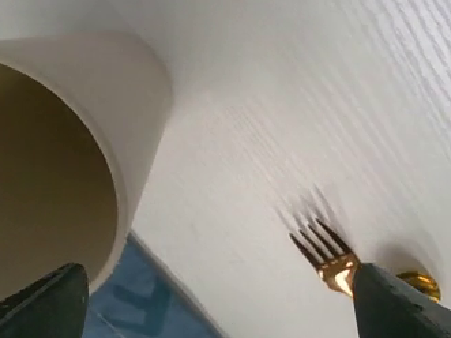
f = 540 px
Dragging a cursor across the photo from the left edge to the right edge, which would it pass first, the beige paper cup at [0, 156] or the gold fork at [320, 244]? The beige paper cup
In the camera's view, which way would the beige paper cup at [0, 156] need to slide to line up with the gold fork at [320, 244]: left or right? Right
